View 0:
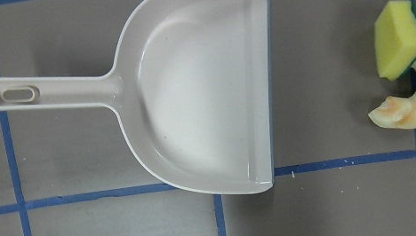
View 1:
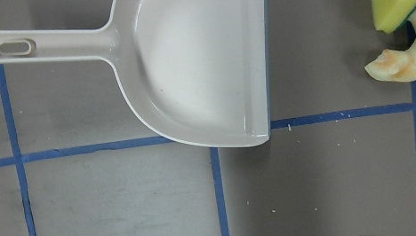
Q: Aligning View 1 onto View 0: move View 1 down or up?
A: down
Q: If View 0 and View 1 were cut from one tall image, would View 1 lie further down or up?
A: down
